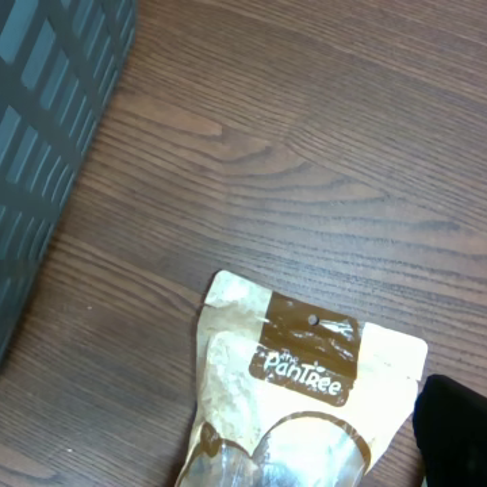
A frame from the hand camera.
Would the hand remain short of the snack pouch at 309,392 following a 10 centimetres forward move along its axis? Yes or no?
Yes.
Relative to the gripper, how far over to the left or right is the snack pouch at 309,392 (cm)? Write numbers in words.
Nine centimetres to the right.
